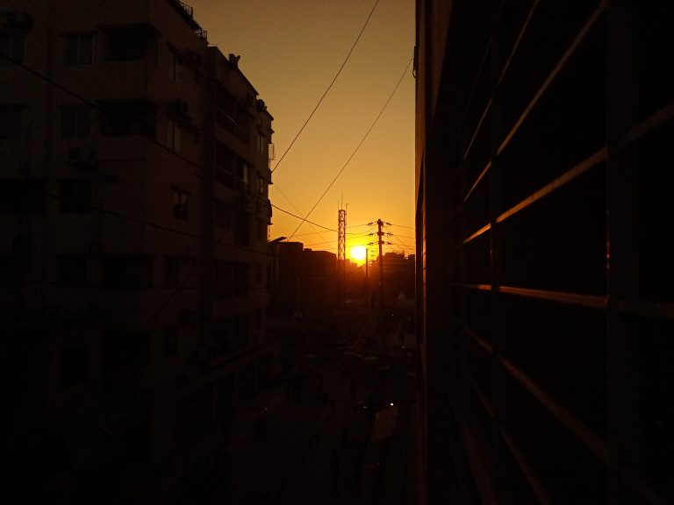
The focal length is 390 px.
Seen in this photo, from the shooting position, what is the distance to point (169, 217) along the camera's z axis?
15.8 m

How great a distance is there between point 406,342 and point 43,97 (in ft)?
114

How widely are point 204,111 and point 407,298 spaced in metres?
54.4

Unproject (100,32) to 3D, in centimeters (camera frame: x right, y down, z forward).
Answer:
(-891, -828, 1474)

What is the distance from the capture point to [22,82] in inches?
591

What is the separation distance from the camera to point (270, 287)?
130 feet

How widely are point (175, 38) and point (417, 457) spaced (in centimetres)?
1746

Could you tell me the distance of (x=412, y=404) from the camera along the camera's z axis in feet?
60.6

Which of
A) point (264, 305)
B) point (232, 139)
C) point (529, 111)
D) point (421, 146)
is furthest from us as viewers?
point (264, 305)

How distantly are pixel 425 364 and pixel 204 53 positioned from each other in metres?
18.6

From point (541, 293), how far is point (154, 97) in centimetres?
1648

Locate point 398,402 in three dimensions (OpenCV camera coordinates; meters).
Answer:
(2.85, 6.94, 18.06)

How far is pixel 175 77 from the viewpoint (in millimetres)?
16406

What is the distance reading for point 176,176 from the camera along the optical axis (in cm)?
1625

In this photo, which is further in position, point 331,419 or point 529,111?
point 331,419

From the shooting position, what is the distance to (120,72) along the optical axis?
1464 centimetres

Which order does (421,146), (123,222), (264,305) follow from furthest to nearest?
1. (264,305)
2. (123,222)
3. (421,146)

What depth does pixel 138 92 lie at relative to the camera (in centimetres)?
1449

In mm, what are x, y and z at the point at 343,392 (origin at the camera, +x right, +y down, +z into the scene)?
(381, 8105, 22672)

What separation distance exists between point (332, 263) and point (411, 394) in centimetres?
3845

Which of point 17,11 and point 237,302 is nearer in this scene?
point 17,11

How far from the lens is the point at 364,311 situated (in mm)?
57656

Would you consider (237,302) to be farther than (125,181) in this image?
Yes
